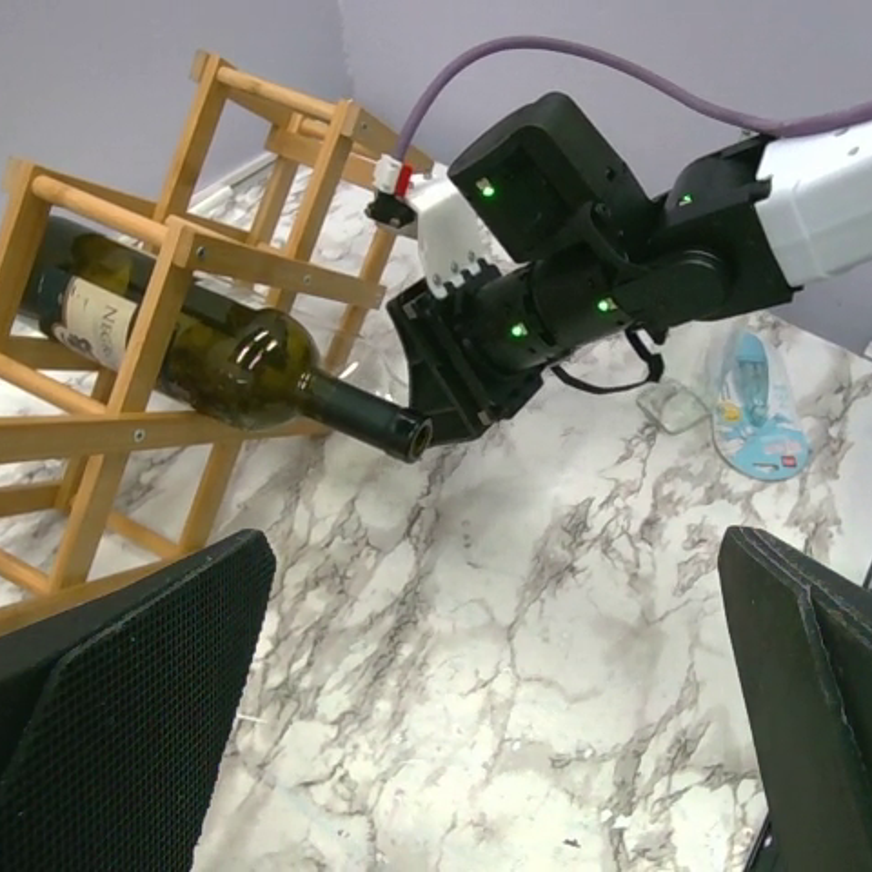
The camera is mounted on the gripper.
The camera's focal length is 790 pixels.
> Say whether the arm needs to shift left or right to align with the wine rack at (329, 137). Reply in plain English.
In the photo, the wine rack at (329, 137) is found to the left of the gripper.
> How far is the bottle at (244, 373) in front of your fingers, counting only the gripper's forward direction, in centimetres? A rough figure will do. Reply in plain English.
Only counting the approach direction, the bottle at (244, 373) is forward of the fingertip plane by 23 centimetres.
> how much further forward from the jaw tips to the wine rack at (329, 137)
[centimetres] A rough figure will do. Reply in plain English.
The fingertips would draw level with the wine rack at (329, 137) after a forward move of 39 centimetres.
> The bottle at (244, 373), relative to the gripper: left side or right side? Reply in plain English.
In the photo, the bottle at (244, 373) is found to the left of the gripper.
